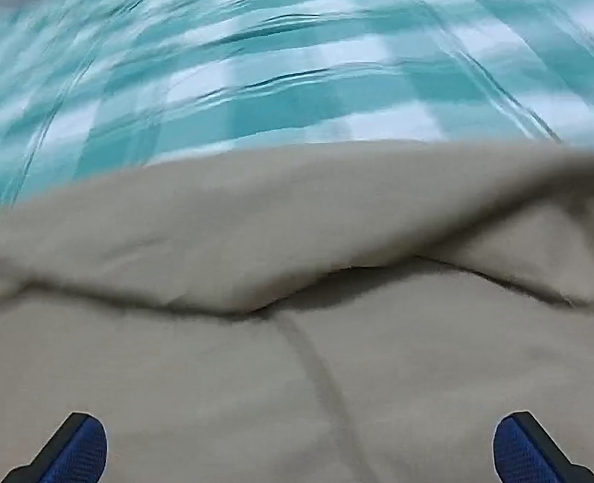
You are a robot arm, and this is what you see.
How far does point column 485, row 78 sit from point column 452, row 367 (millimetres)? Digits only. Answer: 322
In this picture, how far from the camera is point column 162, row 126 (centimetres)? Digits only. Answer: 43.2
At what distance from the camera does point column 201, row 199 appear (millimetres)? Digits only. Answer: 282
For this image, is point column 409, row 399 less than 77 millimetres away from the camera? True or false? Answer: false
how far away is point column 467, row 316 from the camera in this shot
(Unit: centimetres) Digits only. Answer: 21.6
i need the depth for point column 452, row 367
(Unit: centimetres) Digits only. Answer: 19.4
